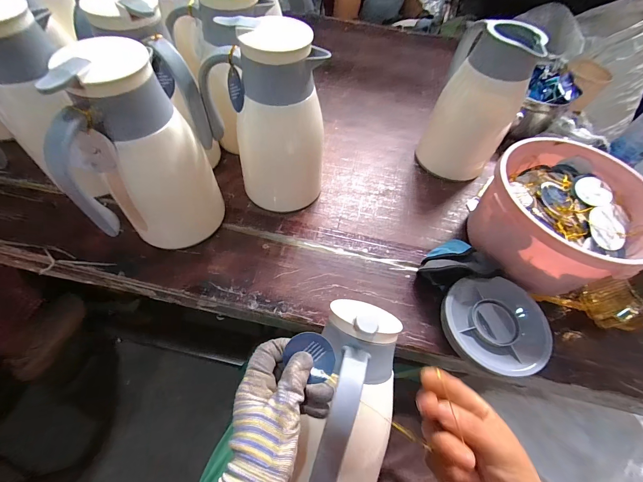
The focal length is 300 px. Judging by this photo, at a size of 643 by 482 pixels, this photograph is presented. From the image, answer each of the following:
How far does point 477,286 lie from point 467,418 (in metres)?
0.233

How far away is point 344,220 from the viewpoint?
52.4 centimetres

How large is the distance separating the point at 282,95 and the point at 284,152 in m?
0.081

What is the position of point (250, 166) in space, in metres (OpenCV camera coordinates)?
(-0.110, -0.116, 0.468)

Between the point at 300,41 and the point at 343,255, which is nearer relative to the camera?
the point at 300,41

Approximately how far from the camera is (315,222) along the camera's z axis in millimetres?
518

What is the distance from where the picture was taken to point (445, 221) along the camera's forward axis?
1.798 feet

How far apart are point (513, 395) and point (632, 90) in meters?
1.104

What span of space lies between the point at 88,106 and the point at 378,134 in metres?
0.520

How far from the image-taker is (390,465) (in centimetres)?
39.1

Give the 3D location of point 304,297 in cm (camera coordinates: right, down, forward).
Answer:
(-2.5, 8.2, 44.3)

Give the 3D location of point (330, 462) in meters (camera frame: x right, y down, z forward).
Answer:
(0.008, 0.199, 0.272)

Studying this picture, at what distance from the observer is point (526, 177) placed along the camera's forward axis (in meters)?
0.489

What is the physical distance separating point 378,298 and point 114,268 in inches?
15.35

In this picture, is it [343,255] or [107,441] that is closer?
[343,255]

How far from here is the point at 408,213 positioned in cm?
54.8

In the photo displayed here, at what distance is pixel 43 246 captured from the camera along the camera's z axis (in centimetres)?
45.1

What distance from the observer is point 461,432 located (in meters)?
0.235

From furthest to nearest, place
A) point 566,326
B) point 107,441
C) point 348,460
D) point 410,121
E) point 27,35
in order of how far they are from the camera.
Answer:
point 107,441, point 410,121, point 566,326, point 27,35, point 348,460

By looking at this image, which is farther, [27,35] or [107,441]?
[107,441]

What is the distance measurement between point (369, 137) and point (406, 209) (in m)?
0.201

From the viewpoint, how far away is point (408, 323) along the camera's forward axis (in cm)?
43.3

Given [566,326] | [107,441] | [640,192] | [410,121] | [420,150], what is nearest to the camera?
[640,192]
